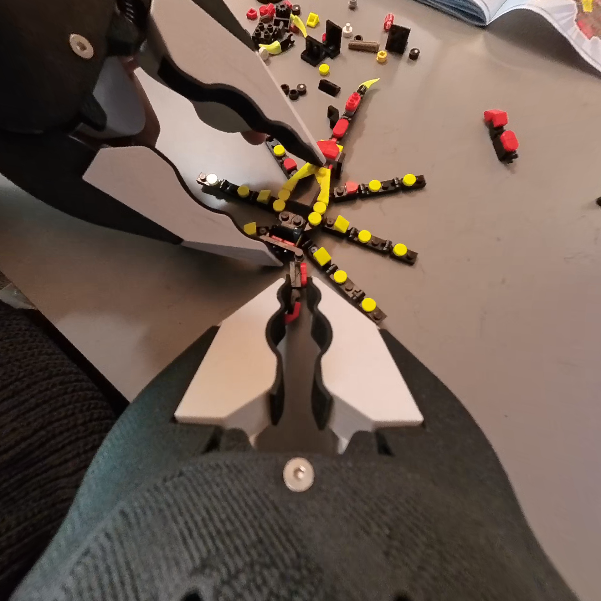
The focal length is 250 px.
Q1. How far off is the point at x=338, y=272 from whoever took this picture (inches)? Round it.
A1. The depth is 6 inches.

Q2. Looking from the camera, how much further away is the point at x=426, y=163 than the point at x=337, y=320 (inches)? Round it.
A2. It's 3 inches deeper.

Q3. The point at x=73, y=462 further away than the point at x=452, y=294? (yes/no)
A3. no

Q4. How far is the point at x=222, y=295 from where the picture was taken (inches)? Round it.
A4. 6 inches.

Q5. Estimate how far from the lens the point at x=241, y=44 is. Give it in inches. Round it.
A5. Depth: 4 inches.

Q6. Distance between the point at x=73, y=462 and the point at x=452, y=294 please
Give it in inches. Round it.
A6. 9 inches

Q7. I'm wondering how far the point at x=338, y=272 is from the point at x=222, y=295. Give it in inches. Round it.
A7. It comes to 3 inches.

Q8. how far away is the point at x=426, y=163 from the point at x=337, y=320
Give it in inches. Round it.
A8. roughly 6 inches

